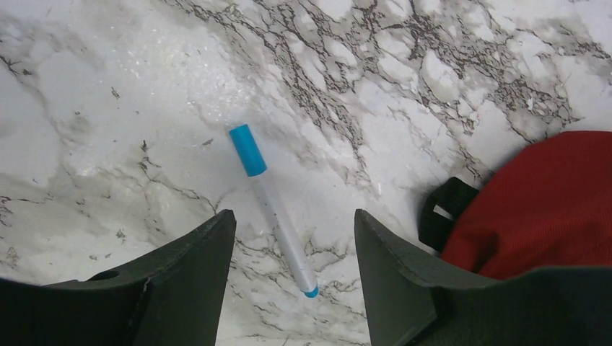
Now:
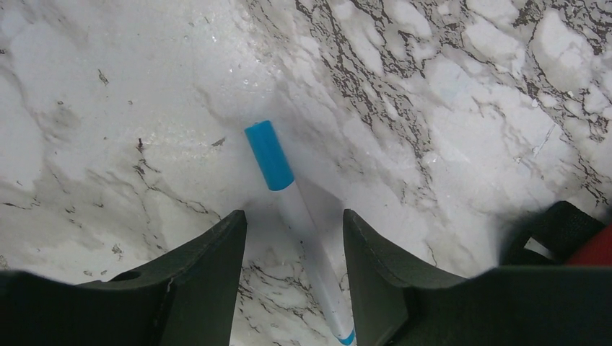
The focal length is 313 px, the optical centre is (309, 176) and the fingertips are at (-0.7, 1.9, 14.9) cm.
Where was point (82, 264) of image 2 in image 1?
[88, 249]
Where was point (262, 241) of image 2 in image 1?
[242, 220]
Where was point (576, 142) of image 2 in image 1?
[456, 136]
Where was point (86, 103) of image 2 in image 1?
[100, 113]
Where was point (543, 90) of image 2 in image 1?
[431, 101]
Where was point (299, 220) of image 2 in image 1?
[273, 198]
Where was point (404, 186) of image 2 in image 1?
[346, 170]
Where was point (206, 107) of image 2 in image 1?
[198, 115]
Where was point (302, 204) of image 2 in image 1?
[274, 187]
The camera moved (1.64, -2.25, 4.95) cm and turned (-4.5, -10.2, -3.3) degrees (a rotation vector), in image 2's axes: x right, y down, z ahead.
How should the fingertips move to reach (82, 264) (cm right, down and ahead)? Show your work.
Match in image 1: (88, 249)
Lens distortion: small
Corrected for the turn = (88, 249) rotated by (4.5, 10.2, 3.3) degrees = (162, 208)
Disparity in x = 162 - 82 = 80 px
Pixels from centre = 162 - 309 = -147 px
Depth = (focal length * move right - pixels from centre * move ahead) / disparity = (313 * 1.64 - (-147) * 4.95) / 80 = (513.32 - (-727.65)) / 80 = 1240.97 / 80 = 15.5 cm
Right of the camera ≈ -11.4 cm
Down from the camera ≈ 4.4 cm
Offset = (right, down, depth) - fingertips = (-11.4, 4.4, 15.5) - (-0.7, 1.9, 14.9) = (-10.7, 2.5, 0.6) cm
Would closing now pinch that exact spot? no
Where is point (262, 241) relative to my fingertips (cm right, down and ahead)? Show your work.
Match in image 1: (242, 220)
Lens distortion: small
Corrected for the turn = (242, 220) rotated by (4.5, 10.2, 3.3) degrees = (297, 192)
Disparity in y = 192 - 241 = -49 px
Pixels from centre = 192 - 176 = 16 px
Depth = (focal length * move down - pixels from centre * move ahead) / disparity = (313 * (-2.25) - 16 * 4.95) / (-49) = (-704.25 - 79.2) / (-49) = -783.45 / (-49) = 16.0 cm
Right of the camera = (x - centre x) * depth / focal length = (262 - 309) * 16.0 / 313 = -2.4 cm
Down from the camera = (y - centre y) * depth / focal length = (241 - 176) * 16.0 / 313 = 3.3 cm
Offset = (right, down, depth) - fingertips = (-2.4, 3.3, 16.0) - (-0.7, 1.9, 14.9) = (-1.7, 1.4, 1.1) cm
Would closing now pinch that exact spot? maybe
